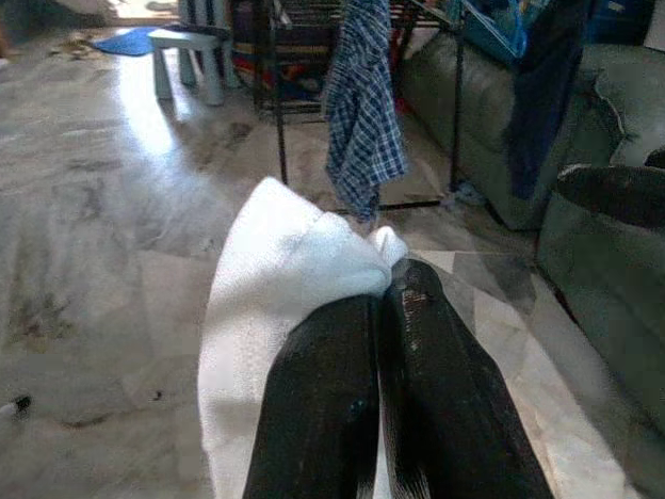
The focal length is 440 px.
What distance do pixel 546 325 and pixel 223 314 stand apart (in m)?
1.130

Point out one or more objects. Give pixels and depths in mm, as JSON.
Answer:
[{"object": "green sofa", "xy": [623, 124], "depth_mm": 819}]

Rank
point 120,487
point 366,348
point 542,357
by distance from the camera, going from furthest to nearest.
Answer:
point 542,357 > point 120,487 > point 366,348

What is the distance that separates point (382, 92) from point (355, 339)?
82.5 cm

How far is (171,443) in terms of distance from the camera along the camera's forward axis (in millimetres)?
829

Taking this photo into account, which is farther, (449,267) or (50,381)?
(449,267)

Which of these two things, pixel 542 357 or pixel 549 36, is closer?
pixel 549 36

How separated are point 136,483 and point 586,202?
873 mm

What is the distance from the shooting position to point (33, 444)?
82.7 cm

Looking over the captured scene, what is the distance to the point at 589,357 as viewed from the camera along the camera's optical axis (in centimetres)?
99.2

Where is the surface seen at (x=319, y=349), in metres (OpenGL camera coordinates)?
(-0.002, -0.015, -0.064)

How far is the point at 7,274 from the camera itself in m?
1.099

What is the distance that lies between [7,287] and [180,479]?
67.3 centimetres

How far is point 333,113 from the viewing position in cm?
92.3

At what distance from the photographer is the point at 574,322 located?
3.500 feet

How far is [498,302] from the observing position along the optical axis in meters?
1.108

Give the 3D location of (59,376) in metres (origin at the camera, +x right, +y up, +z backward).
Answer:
(-0.568, -0.265, -0.905)

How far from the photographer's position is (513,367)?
966 mm
